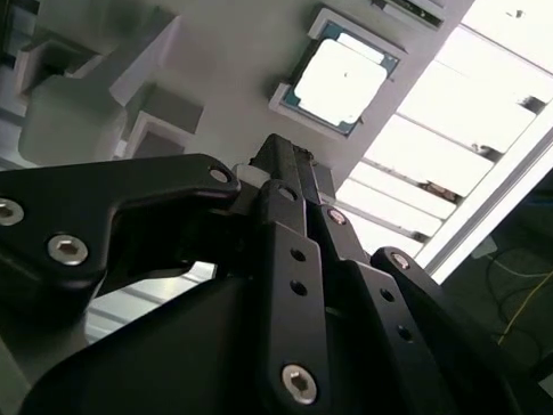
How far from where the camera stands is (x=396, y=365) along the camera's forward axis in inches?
3.00

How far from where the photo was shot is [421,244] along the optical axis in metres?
0.35

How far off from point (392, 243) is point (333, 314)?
0.27m

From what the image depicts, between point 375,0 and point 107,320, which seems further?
point 107,320

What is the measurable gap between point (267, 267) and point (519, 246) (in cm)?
148.3

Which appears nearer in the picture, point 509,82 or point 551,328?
point 509,82

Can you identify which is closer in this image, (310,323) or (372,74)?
(310,323)

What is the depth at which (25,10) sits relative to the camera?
253 mm

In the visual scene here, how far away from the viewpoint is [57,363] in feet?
0.21

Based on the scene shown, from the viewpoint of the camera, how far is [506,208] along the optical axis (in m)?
0.33

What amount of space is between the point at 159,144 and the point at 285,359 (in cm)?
24.2

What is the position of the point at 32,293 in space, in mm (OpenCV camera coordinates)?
(-36, 13, 65)

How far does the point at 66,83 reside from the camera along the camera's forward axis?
141mm

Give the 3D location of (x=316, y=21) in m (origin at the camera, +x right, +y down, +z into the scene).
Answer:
(0.022, -0.102, 0.242)

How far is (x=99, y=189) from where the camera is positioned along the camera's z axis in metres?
0.09

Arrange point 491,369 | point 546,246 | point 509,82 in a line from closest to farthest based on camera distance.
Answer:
1. point 491,369
2. point 509,82
3. point 546,246

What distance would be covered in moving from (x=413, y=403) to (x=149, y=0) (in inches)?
9.70

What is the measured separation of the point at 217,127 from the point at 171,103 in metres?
0.03

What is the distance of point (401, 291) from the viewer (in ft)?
0.37

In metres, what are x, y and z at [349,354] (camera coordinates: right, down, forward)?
(0.013, 0.027, 0.085)

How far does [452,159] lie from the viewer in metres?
0.31

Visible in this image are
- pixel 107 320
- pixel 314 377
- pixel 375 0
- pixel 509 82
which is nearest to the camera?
pixel 314 377

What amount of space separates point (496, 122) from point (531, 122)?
0.076ft
